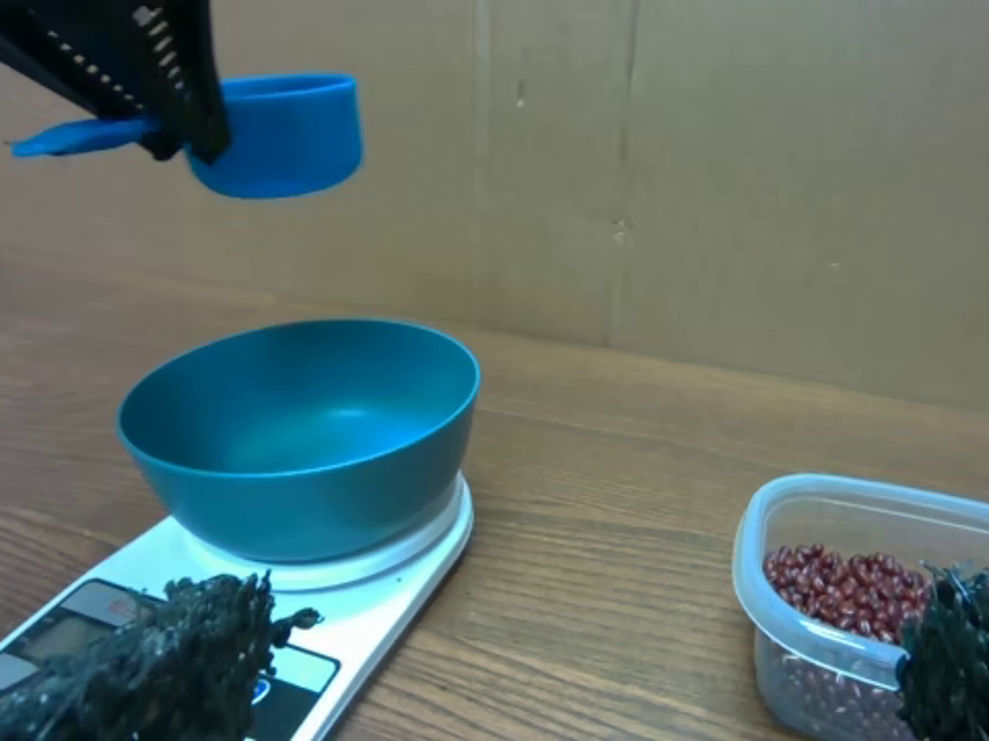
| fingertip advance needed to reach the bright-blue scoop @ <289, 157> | 9.5 inches. |
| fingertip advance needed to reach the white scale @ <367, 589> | 6.8 inches. |
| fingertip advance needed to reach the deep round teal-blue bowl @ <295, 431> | 10.9 inches. |
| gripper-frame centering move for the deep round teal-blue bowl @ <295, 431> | 7.3 inches to the left, 5.2 inches down. |
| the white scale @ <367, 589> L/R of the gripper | Left. |
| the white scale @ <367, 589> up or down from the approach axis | Down. |
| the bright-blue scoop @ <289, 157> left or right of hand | Left. |
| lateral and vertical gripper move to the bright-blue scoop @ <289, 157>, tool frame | 5.6 inches to the left, 1.3 inches up. |
